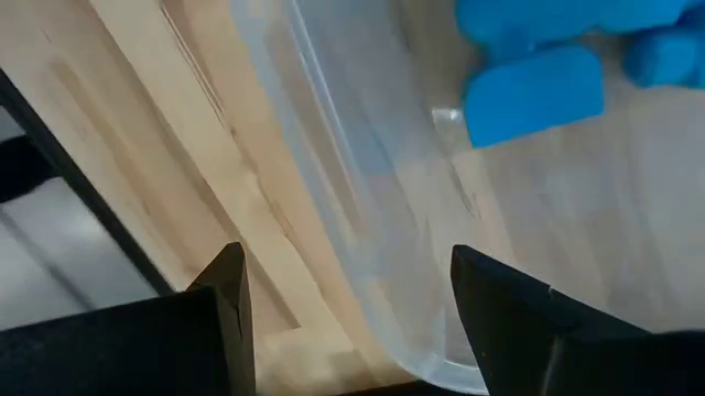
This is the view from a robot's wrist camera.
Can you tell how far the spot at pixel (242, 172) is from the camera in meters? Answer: 0.258m
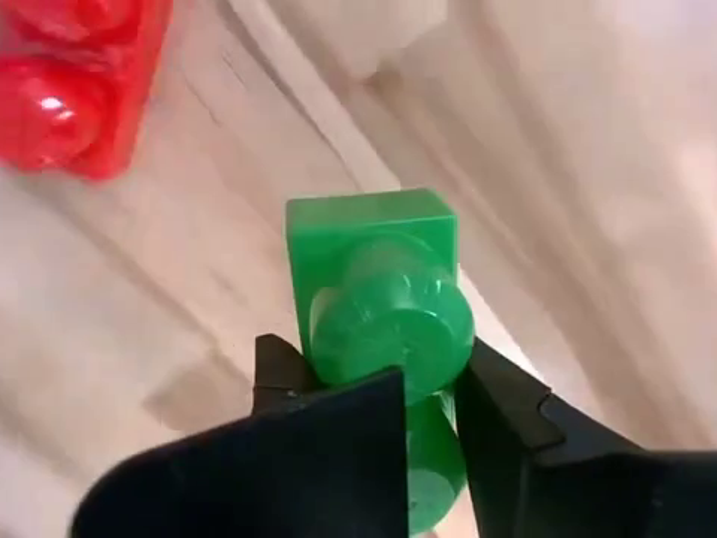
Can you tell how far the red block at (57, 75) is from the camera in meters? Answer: 0.126m
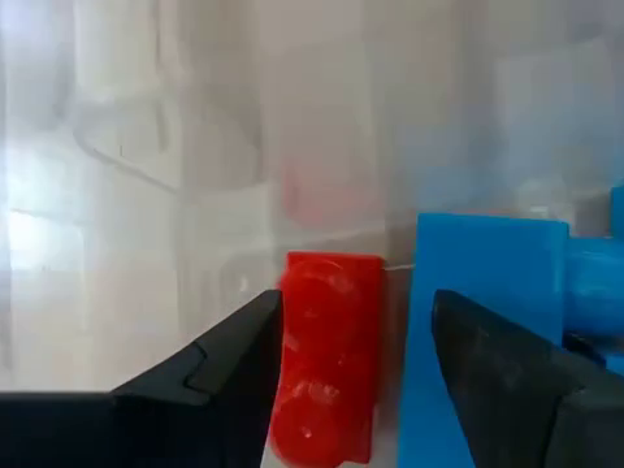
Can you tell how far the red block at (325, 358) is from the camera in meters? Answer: 0.125m
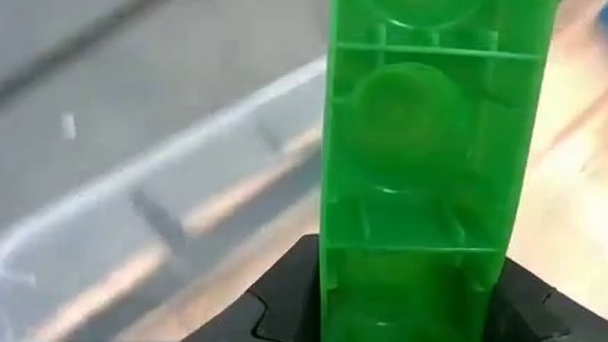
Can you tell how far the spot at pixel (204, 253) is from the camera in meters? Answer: 0.335m
